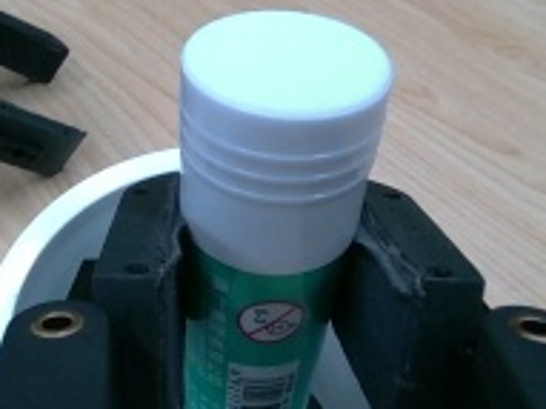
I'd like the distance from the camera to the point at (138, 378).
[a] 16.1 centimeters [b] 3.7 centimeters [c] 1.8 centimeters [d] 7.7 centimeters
d
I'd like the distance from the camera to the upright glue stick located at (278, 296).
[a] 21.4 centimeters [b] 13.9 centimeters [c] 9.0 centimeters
c
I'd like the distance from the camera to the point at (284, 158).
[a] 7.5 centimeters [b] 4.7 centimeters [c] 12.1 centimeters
a
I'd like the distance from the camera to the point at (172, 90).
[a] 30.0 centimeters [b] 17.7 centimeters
a
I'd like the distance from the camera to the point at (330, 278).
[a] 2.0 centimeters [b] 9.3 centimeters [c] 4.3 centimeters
b
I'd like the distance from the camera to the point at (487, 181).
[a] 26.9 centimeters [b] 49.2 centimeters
a
